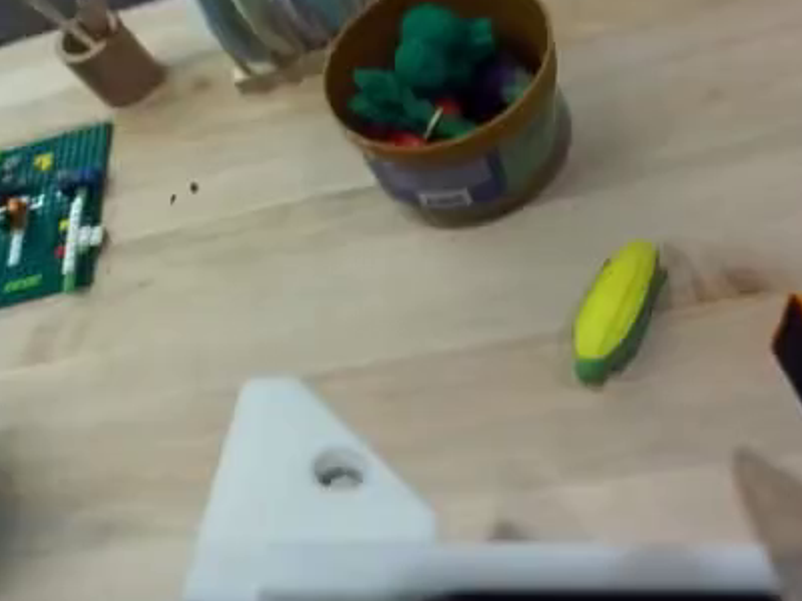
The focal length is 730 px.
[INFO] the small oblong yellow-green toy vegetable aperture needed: 0.04 m
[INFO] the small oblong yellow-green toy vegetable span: 0.09 m
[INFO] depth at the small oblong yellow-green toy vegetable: 0.40 m
